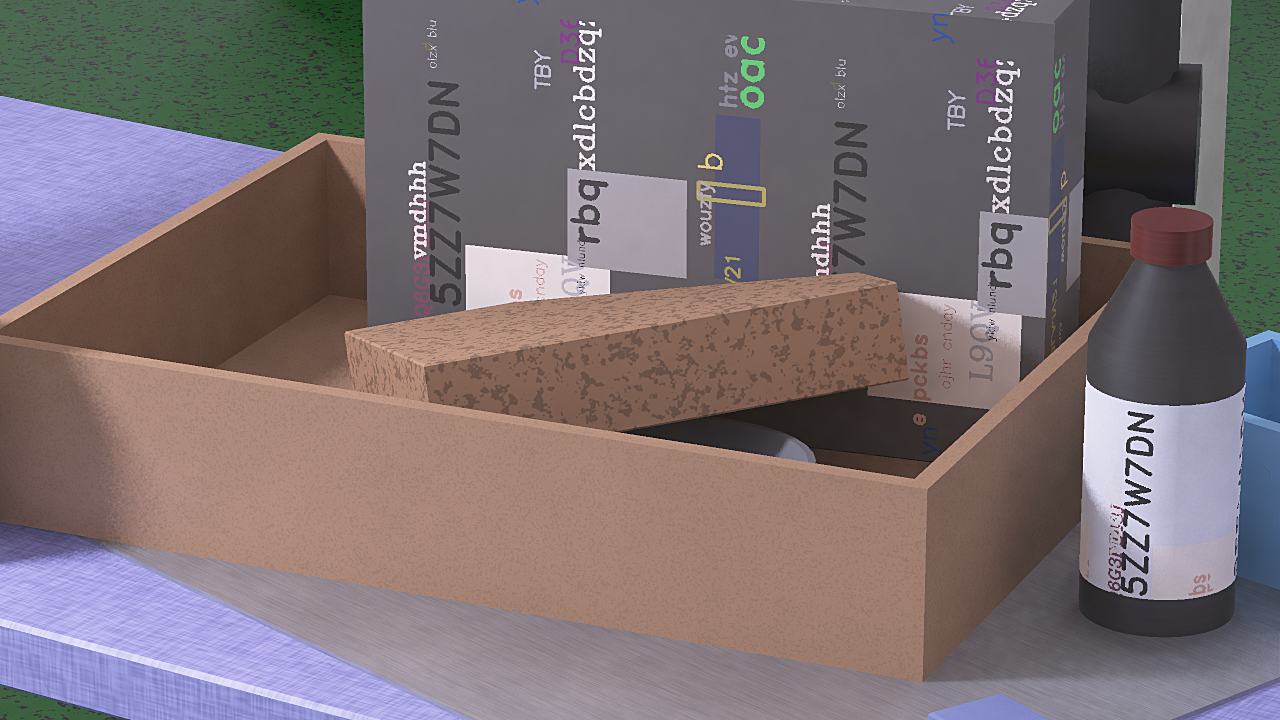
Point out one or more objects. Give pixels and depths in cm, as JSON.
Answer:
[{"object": "bottle", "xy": [1163, 439], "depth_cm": 179.6}]

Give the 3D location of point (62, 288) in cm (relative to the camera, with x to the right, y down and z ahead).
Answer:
(-23.1, -2.9, 196.4)

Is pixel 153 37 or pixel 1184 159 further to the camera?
pixel 153 37

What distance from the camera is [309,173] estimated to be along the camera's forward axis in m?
2.146

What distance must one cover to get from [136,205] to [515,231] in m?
0.361

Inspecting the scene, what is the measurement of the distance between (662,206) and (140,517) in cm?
25.2

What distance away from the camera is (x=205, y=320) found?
2076 millimetres

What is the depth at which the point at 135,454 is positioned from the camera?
6.208ft

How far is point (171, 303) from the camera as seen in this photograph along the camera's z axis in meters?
2.045

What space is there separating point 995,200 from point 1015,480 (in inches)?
5.55

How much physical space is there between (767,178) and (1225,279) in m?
2.324

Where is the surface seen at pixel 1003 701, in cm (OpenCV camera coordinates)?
(12.5, 11.7, 168.6)

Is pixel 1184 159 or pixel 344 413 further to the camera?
pixel 1184 159

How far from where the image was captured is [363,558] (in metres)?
1.864

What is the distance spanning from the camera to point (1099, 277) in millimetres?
2026

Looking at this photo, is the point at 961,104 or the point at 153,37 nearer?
the point at 961,104

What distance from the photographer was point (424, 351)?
1.912 metres

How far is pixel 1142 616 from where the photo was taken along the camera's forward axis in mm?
1820
